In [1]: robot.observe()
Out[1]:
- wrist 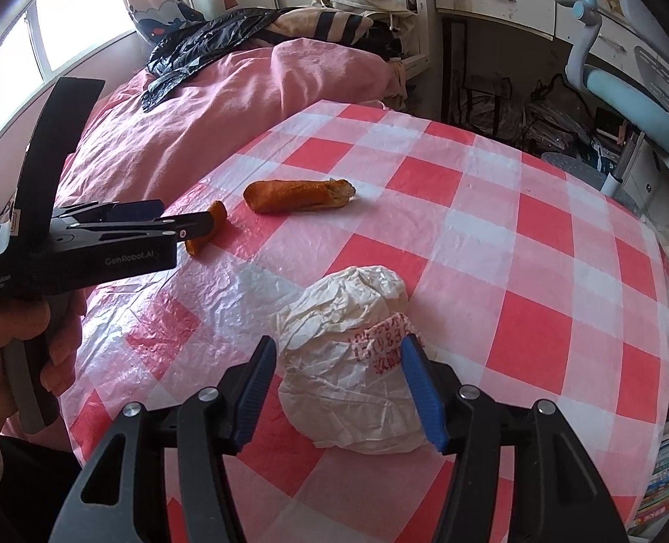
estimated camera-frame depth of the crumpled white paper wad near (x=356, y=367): 11.2 cm
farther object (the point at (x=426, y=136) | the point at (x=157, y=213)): the point at (x=426, y=136)
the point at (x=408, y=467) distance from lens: 10.4 cm
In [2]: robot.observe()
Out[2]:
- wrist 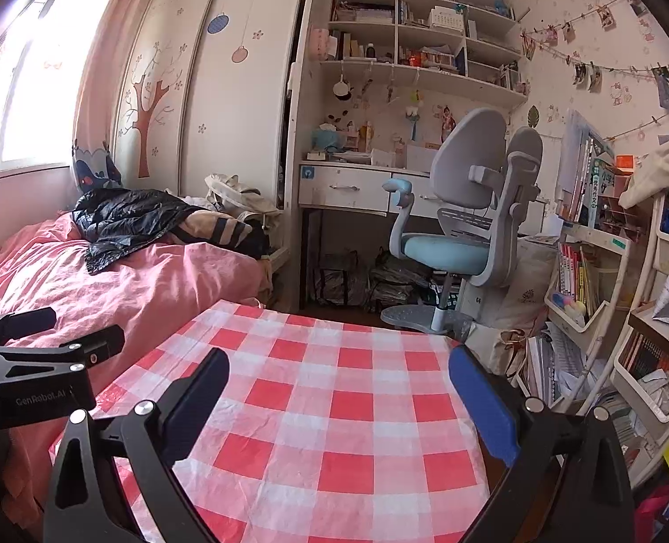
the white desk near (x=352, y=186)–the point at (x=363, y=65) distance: 75.7 cm
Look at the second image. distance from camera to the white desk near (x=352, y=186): 117.0 cm
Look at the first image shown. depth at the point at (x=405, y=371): 10.7 cm
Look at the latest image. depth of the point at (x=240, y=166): 117.7 cm
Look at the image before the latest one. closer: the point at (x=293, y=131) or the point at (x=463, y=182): the point at (x=463, y=182)
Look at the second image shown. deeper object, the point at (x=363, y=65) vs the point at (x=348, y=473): the point at (x=363, y=65)
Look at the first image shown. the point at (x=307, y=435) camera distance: 11.3 cm
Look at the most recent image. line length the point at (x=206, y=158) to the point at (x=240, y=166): 21.3 cm
